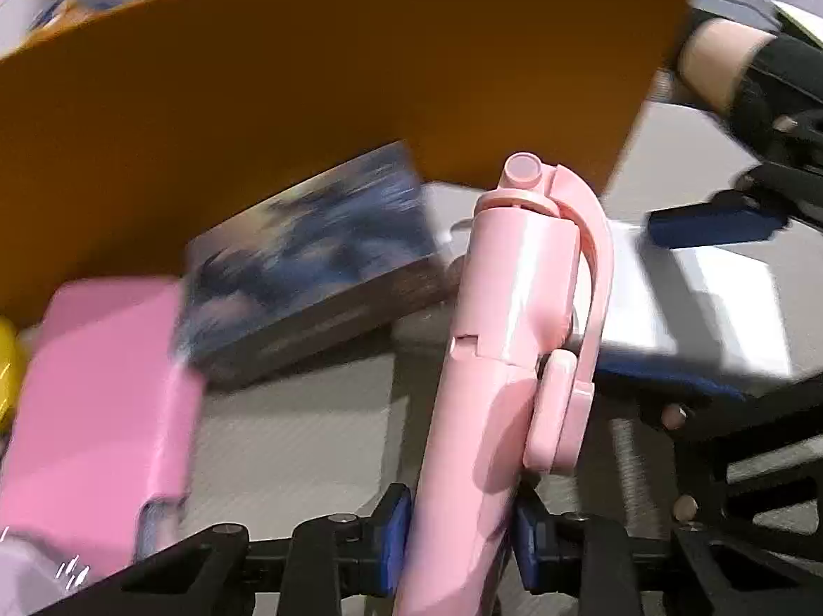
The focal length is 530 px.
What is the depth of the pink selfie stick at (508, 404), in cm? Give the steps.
Actual size ≈ 3.9 cm
Endpoints: (438, 390), (587, 421)
Size in pixels = √((587 - 438)² + (421 - 390)²) = 152 px
Depth = focal length × actual size / size in pixels = 530 × 3.9 / 152 = 13.6 cm
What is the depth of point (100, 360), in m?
0.156
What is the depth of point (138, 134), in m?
0.133
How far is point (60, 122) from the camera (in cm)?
11.4
